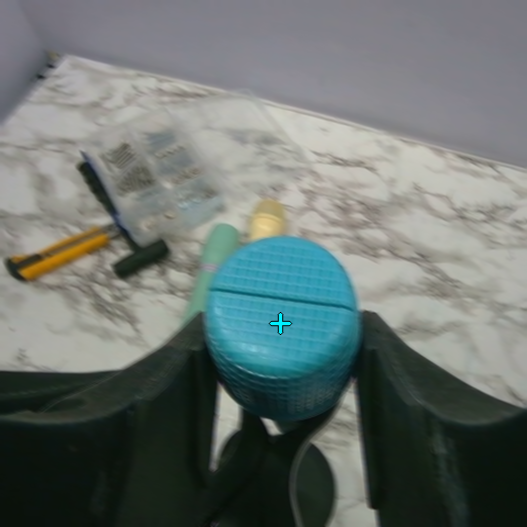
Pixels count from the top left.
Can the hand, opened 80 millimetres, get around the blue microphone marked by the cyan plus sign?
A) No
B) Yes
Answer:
B
